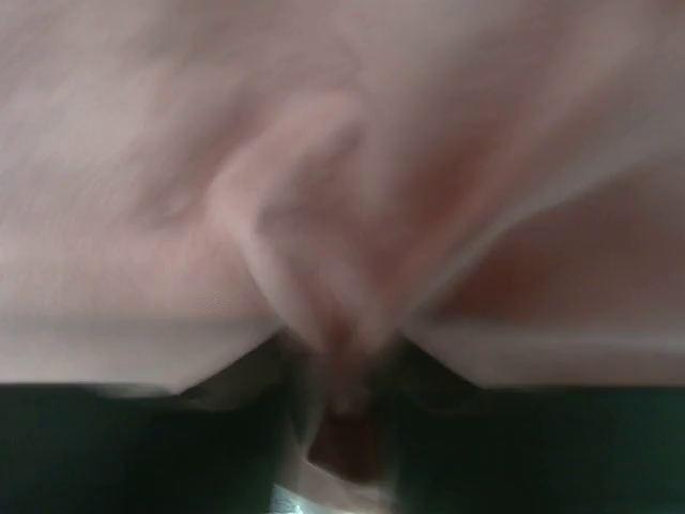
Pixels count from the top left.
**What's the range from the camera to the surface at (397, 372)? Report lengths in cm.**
approximately 8.7 centimetres

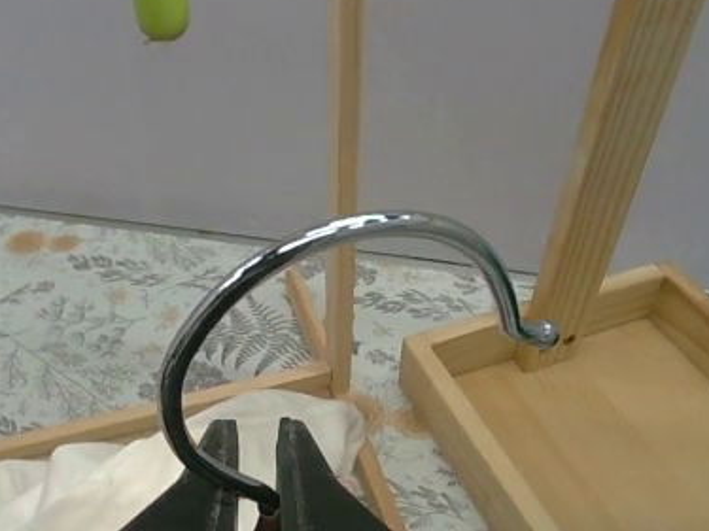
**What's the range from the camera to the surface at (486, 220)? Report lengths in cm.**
approximately 69.8 centimetres

